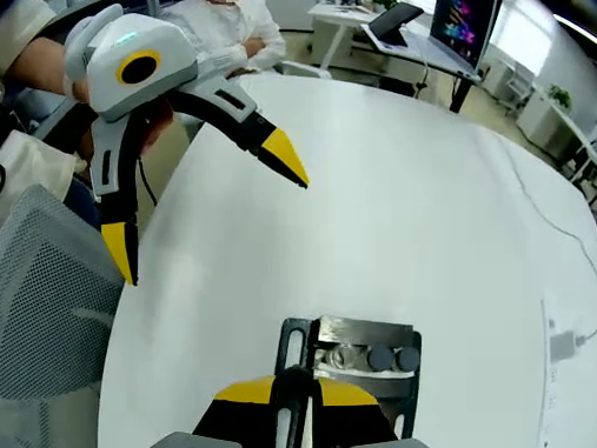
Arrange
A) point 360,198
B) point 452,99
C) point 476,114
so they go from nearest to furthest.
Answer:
point 360,198 < point 452,99 < point 476,114

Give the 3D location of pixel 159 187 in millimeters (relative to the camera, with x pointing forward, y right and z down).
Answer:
(1229, -763, -225)

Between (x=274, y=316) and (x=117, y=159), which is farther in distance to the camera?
(x=274, y=316)

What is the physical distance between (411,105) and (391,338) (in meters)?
0.492

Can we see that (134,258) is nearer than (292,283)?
Yes

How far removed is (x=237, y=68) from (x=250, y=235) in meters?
0.681

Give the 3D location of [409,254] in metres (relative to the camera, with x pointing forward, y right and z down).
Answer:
(0.262, 0.125, 0.032)

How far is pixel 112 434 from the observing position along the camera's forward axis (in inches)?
5.06

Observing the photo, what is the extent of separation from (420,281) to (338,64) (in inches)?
118.12

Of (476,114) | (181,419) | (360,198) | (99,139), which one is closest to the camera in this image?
(99,139)

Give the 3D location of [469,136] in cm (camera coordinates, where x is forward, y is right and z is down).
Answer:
(43.2, 37.0, -20.5)

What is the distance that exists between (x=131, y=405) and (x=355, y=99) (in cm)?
58.4

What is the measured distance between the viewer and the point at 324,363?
158mm

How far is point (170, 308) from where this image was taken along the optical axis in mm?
214

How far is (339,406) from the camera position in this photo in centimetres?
7.0

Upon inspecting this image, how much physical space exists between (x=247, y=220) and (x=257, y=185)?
53mm

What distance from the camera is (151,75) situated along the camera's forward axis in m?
0.119

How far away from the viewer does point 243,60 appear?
0.668m

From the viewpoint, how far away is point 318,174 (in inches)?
12.51

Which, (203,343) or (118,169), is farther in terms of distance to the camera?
(203,343)

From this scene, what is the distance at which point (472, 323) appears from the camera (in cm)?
21.9

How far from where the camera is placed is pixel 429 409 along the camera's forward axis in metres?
0.170

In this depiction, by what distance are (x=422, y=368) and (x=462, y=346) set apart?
0.059 m
